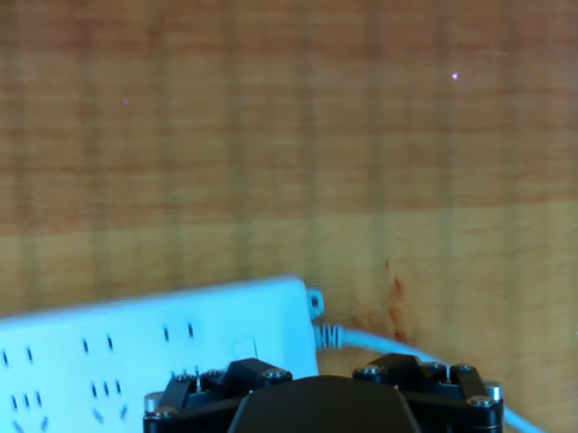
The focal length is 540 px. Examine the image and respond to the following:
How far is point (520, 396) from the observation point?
12.83 inches

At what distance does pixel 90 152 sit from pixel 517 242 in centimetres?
25.3

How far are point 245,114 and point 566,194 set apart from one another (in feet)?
0.642

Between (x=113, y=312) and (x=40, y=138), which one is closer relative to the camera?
(x=113, y=312)

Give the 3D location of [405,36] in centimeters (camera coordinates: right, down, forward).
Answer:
(6.6, -10.3, 30.9)

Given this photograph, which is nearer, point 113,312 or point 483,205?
point 113,312

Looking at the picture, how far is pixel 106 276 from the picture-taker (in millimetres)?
322

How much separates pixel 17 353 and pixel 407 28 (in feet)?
0.908

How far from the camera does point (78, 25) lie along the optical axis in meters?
0.312

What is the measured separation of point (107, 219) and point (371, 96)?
16.7 cm

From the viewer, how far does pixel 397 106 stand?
0.313m

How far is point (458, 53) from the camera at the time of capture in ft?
1.017

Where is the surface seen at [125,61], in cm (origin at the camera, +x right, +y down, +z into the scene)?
(-9.1, -8.6, 31.3)

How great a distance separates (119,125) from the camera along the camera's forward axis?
31.6 centimetres

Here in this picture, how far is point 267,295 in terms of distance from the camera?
297mm

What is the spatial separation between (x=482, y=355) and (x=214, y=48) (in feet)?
0.787

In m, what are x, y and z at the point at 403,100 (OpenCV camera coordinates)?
(0.067, -0.067, 0.312)

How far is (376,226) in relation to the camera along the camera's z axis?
31.8 cm

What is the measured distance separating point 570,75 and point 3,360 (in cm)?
35.2

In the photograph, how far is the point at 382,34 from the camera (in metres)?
0.310

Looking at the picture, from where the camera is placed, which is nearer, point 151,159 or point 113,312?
point 113,312
